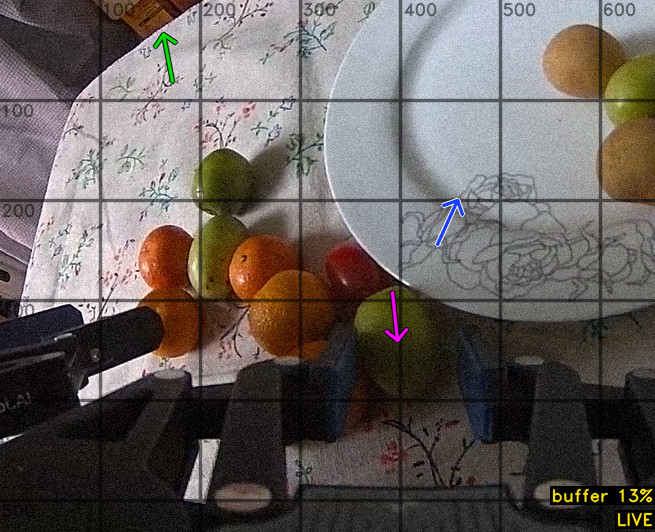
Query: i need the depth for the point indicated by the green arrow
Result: ~397 mm
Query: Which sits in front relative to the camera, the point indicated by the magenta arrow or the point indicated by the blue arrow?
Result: The point indicated by the magenta arrow
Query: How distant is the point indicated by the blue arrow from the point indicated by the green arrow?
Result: ~318 mm
